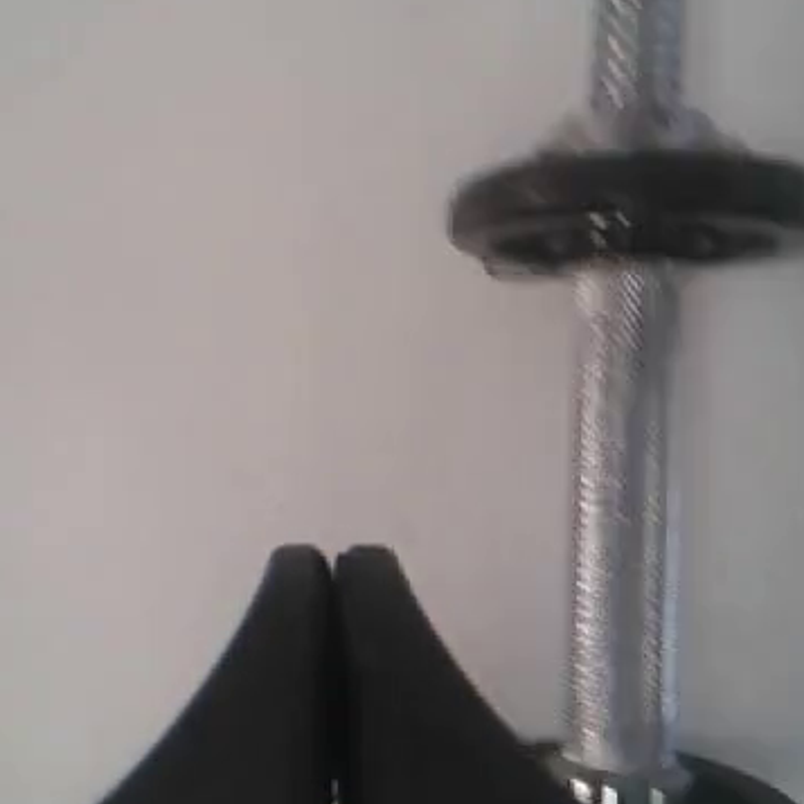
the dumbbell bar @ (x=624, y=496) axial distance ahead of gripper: 14.6 cm
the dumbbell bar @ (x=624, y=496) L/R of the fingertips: right
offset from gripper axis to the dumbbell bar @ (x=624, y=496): right by 7.6 cm / down by 6.5 cm
